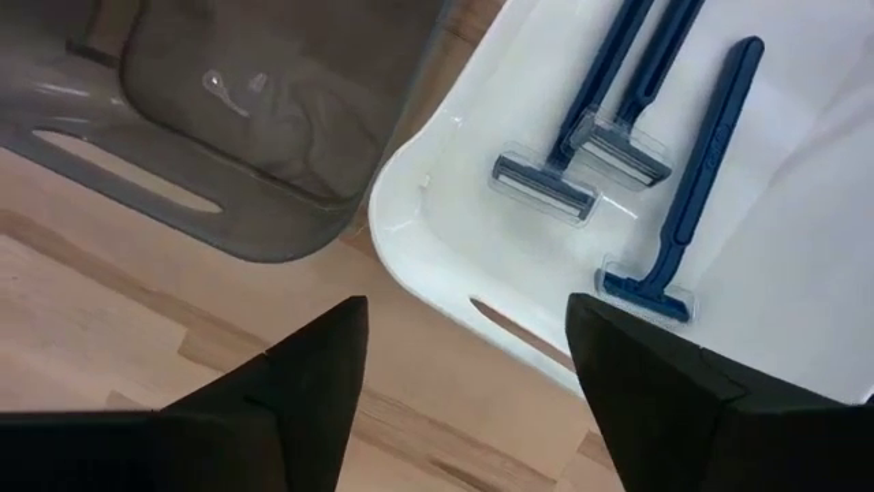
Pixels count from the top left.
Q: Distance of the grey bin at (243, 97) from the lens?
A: 7.4 in
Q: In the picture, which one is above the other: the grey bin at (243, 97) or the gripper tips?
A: the grey bin at (243, 97)
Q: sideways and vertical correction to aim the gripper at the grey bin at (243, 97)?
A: 3.6 in left, 1.9 in up
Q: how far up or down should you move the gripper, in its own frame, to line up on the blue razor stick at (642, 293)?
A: 1.1 in down
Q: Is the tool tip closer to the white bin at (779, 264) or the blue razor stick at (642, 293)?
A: the blue razor stick
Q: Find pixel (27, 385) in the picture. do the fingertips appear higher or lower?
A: higher
